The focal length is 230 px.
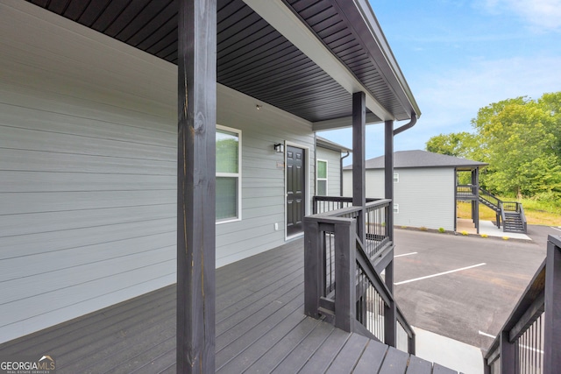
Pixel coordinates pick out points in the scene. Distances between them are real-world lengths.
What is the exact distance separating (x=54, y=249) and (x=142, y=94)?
5.84 feet

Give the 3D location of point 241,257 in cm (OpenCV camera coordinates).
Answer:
(-65, 119, 380)

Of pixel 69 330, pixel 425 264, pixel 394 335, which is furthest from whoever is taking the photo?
pixel 425 264

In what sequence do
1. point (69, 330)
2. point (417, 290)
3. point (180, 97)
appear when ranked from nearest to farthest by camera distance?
point (180, 97), point (69, 330), point (417, 290)

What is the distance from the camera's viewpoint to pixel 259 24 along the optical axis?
2.04 meters

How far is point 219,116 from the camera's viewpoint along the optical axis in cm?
344

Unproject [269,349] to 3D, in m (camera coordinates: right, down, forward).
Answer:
(-0.08, 1.23, 1.71)

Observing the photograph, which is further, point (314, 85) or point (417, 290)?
point (417, 290)

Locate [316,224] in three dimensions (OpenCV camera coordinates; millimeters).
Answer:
(330, 350, 2113)

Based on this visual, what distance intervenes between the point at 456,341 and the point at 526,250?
8.11 metres

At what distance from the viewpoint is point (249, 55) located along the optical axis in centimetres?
258

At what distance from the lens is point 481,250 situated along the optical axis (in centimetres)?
896

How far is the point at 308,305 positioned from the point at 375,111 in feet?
10.9

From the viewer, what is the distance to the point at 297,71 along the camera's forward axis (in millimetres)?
2965

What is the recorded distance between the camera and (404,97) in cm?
351

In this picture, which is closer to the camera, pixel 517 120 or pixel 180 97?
pixel 180 97

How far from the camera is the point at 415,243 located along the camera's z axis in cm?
1007

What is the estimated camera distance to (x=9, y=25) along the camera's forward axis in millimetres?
1808

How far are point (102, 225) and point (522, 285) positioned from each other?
927 centimetres

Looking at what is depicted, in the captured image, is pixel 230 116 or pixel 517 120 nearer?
pixel 230 116

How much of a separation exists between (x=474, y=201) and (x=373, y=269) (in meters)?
13.2

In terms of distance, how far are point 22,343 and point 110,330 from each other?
1.91 ft

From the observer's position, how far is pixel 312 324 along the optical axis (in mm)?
2045
